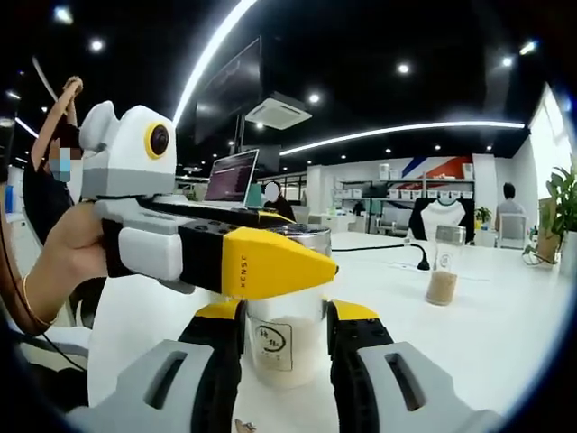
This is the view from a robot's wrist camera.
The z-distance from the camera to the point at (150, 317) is 16 cm.
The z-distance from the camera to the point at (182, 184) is 535 cm.
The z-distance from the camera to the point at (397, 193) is 451 cm.
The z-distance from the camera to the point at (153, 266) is 6 cm.
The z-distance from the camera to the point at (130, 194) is 9 cm.
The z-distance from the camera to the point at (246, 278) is 7 cm.
